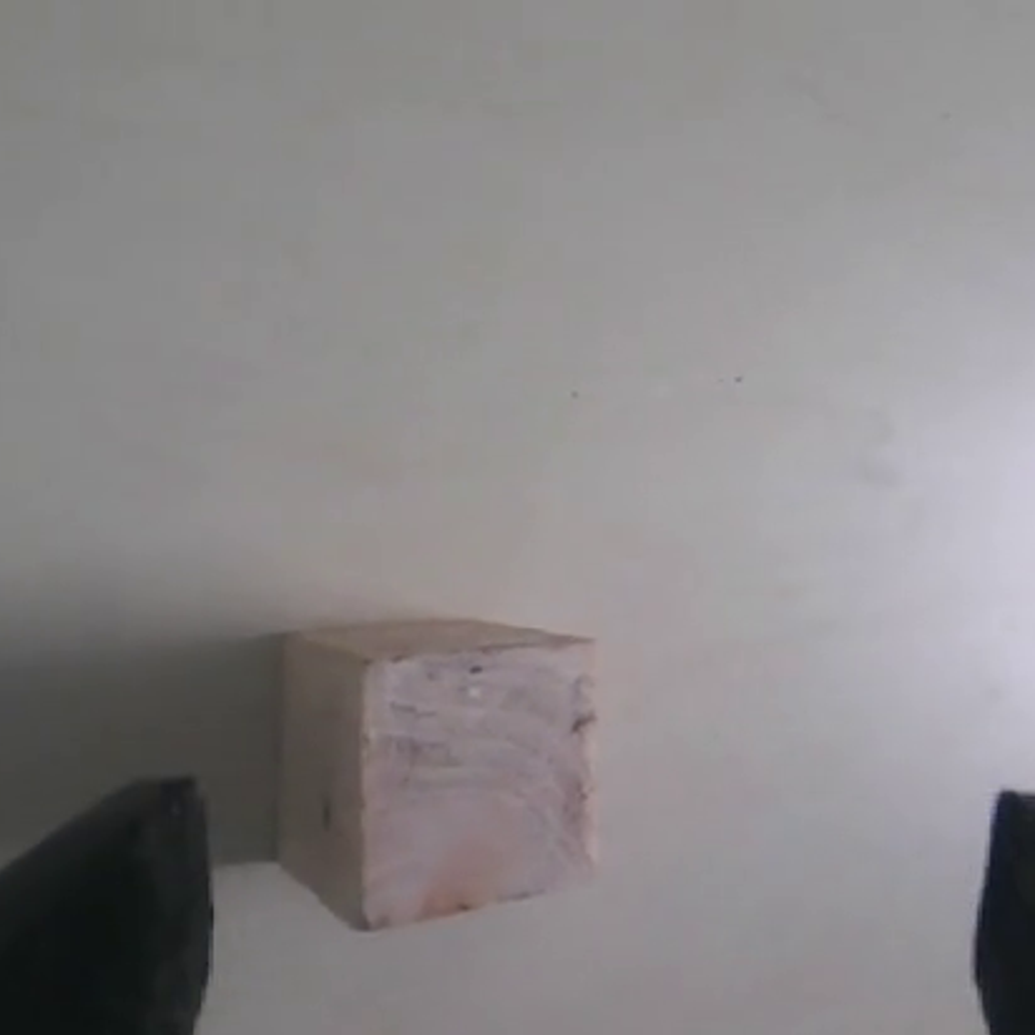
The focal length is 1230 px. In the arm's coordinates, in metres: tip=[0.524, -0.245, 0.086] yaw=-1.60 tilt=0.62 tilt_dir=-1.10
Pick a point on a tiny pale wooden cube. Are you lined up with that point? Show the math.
Tiny pale wooden cube: at (438, 734)
Spot straight below the gripper: (352, 734)
Gap right in the picture ≈ 0.012 m
Gap up in the picture ≈ -0.001 m
Picture right, in the arm's axes = (cos(yaw), sin(yaw)) = (cos(-1.60), sin(-1.60)) = (-0.029, -1.000)
Picture up, in the arm's axes = (-sin(yaw), cos(yaw)) = (1.000, -0.029)
Move = gap right × picture right + gap up × picture up = 0.012 × (-0.029, -1.000) + (-0.001) × (1.000, -0.029) = (-0.001, -0.012) m
Target = tip + move = (0.524, -0.245) + (-0.001, -0.012) = (0.523, -0.257) m
Distance to move = √((-0.001)² + (-0.012)²) = 0.012 m
Lined up (within 0.02 m)? 0.012 < 0.02, so yes
